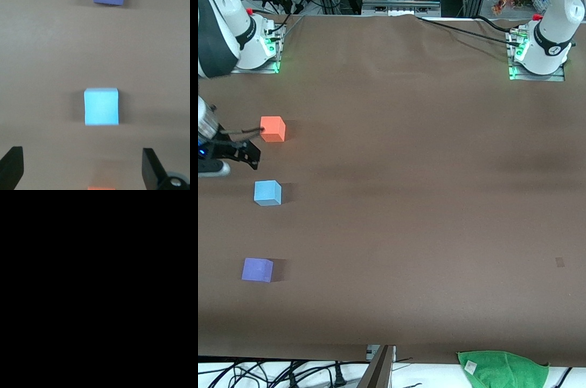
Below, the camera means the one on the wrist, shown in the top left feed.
- Which way must you shift to be aligned with the blue block at 101,106: left or right? Tell me briefly.
- Right for the blue block at 101,106.
- Report the distance the blue block at 101,106 lies ahead of the fingertips along the gripper's heading. Answer in millimetres. Tell me briefly.
- Estimated 198 millimeters.
